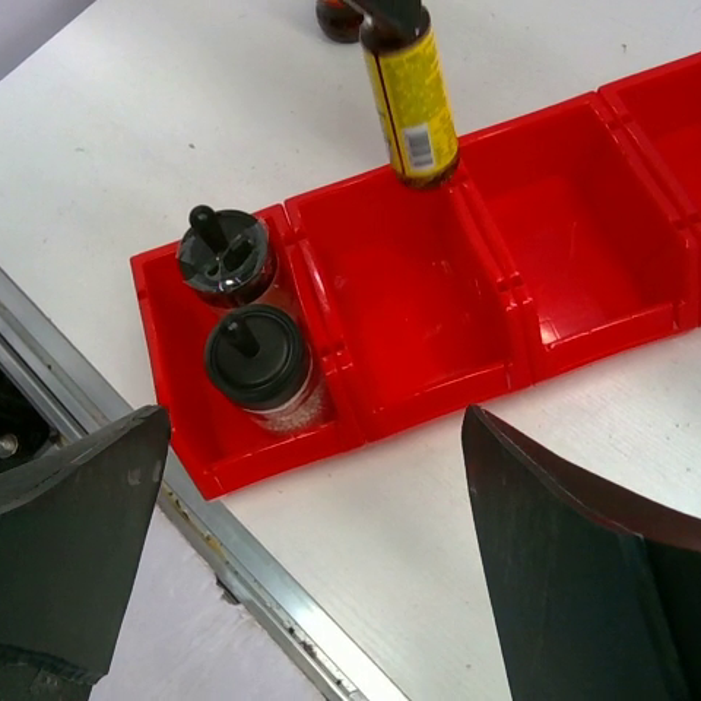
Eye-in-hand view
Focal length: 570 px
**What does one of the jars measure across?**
It measures about 57 millimetres.

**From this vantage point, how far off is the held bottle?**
I'd say 308 millimetres.

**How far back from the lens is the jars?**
The depth is 338 millimetres.

